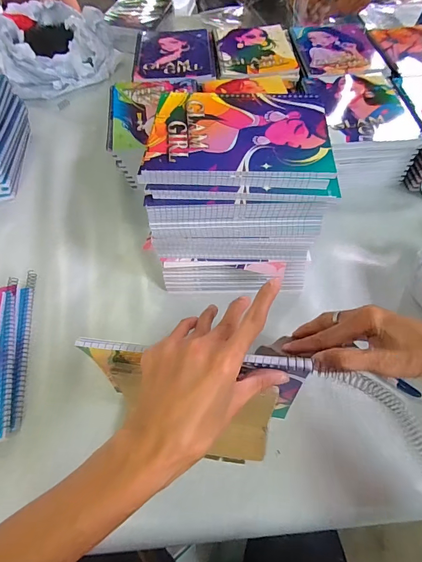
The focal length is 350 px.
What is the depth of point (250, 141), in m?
0.386
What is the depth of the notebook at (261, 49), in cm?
70.8
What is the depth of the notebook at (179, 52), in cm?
70.7
